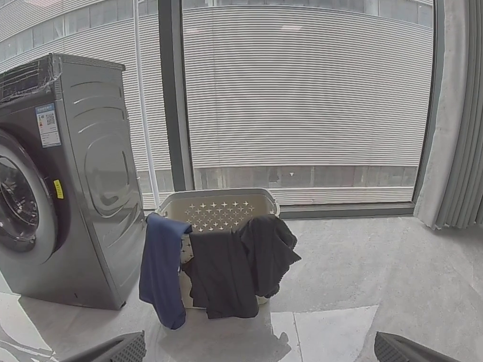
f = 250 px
Input: At what distance from the camera does the blue garment near (159, 281) appear?
Output: about 65.1cm
Input: For the black garment near (267, 238), is its width over 5.3cm? Return a boolean.
Output: true
Input: which is deeper the basket near (216, 210) or the black garment near (267, 238)
Output: the basket
Input: How far away from the viewer does the machine near (42, 147) sit?
Output: about 52.3cm
Input: How far does the basket near (216, 210) sit from the machine near (42, 147)?
Output: about 60.3cm
